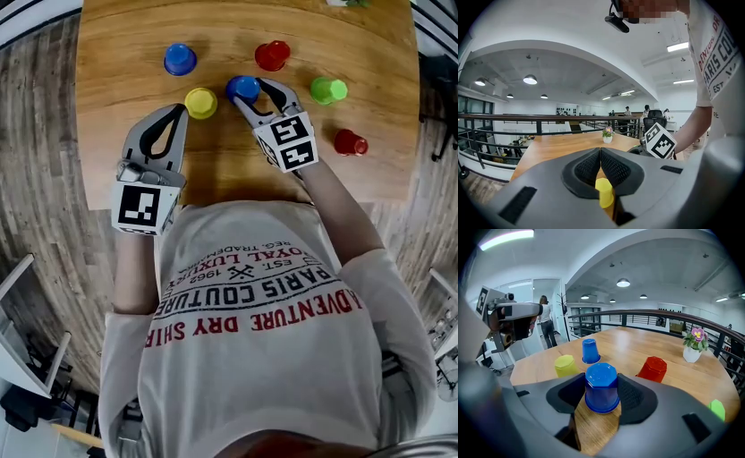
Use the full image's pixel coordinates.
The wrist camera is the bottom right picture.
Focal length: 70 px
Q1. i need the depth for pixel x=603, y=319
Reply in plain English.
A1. Around 7239mm.

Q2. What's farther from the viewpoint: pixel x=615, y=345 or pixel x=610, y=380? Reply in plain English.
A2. Pixel x=615, y=345, it's more distant.

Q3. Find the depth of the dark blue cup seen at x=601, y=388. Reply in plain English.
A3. Close to 77mm.

